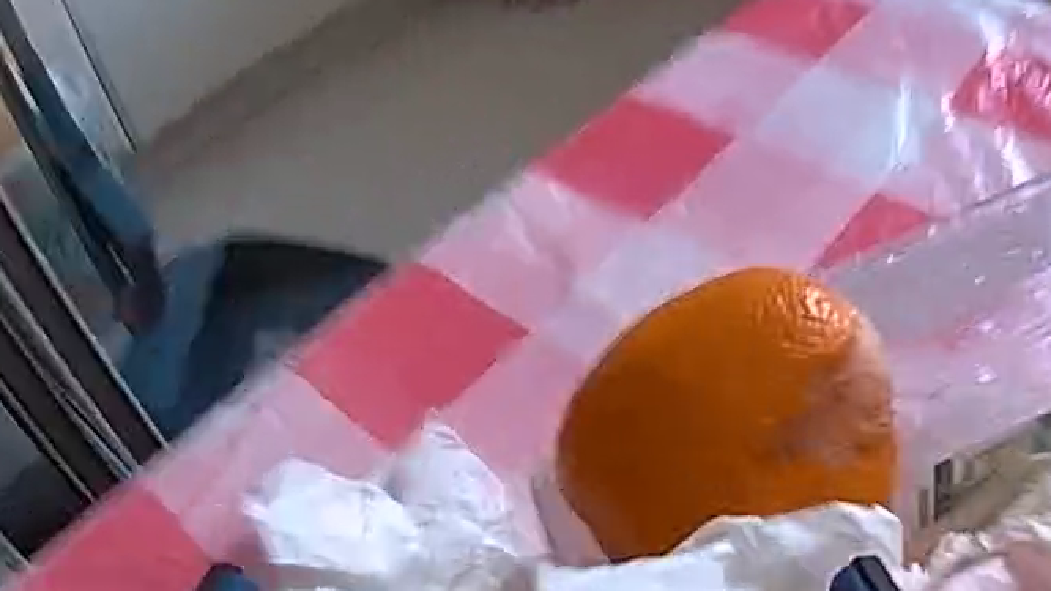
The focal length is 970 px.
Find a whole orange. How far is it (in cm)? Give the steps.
Pixel: (744, 399)
Endpoints: (557, 442), (887, 371)
Span in pixels = sqrt((887 - 557)^2 + (442 - 371)^2) = 338 px
True span ≈ 6.7 cm
Distance from the camera = focal length * true span / span in pixels = 970 * 6.7 / 338 = 19.2 cm
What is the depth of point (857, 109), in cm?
33.9
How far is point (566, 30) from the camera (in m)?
1.324
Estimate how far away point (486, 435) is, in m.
0.263
